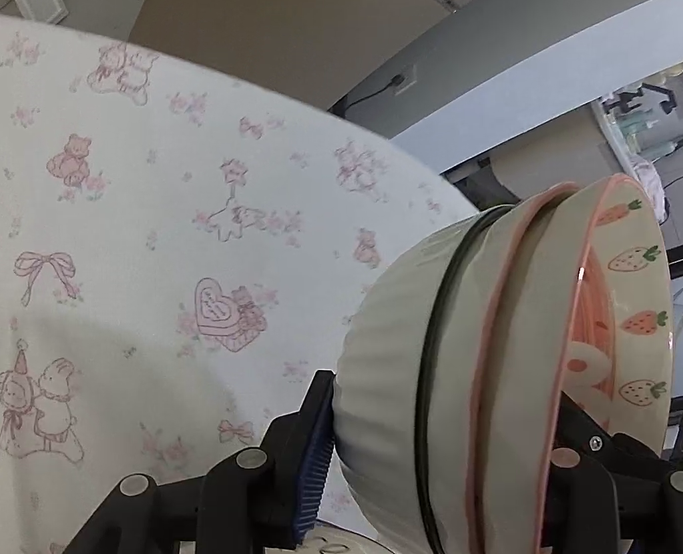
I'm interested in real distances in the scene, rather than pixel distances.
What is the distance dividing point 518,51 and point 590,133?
1.172 ft

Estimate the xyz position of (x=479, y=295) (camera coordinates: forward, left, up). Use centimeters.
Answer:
(7.4, -2.6, -0.3)

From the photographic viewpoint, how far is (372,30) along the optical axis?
2.297 ft

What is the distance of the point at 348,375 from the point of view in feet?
0.327

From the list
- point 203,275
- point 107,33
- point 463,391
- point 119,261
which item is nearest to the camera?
point 463,391

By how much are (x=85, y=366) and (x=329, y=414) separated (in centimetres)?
12.3

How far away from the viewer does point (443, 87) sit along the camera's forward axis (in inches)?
39.42

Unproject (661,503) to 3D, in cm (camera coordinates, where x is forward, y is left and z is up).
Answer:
(5.3, -6.1, -4.6)

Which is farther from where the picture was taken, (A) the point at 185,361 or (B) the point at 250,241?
(B) the point at 250,241

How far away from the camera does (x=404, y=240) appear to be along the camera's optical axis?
0.323 m

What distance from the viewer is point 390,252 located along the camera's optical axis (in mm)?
308

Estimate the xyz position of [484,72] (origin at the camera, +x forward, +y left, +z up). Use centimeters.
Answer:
(89.4, -34.2, 51.9)

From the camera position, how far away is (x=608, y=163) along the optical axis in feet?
3.469

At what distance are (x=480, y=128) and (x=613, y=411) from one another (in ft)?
3.482

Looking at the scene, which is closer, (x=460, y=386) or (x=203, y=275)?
(x=460, y=386)

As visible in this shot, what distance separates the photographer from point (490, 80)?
875 mm

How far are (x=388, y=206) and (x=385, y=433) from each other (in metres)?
0.257

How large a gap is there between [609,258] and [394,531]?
0.367ft

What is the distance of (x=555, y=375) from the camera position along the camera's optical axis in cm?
5.9

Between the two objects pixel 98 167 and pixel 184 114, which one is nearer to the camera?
pixel 98 167

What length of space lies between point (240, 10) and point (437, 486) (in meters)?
0.836

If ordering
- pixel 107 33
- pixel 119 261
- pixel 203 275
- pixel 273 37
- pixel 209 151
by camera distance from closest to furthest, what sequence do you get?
pixel 119 261
pixel 203 275
pixel 209 151
pixel 273 37
pixel 107 33

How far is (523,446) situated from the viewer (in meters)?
0.061
